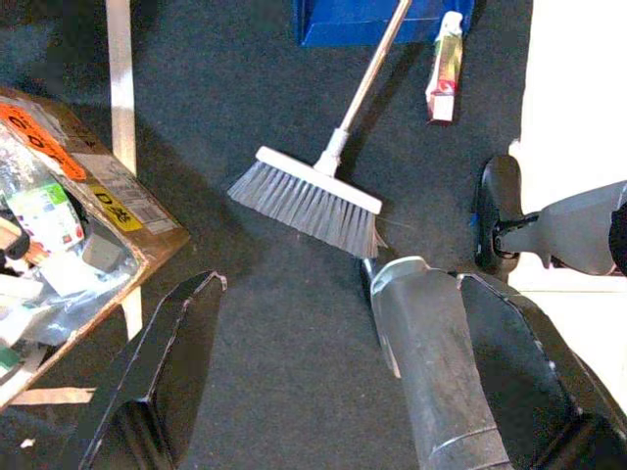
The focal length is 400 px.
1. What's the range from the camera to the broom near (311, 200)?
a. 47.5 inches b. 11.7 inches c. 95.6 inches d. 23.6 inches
d
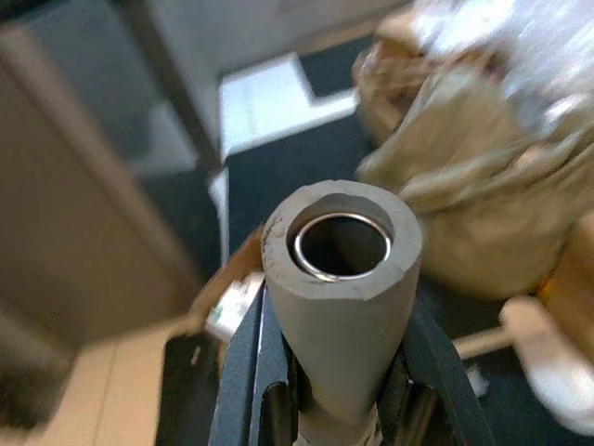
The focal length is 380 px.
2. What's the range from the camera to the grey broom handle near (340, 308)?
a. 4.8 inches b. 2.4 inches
b
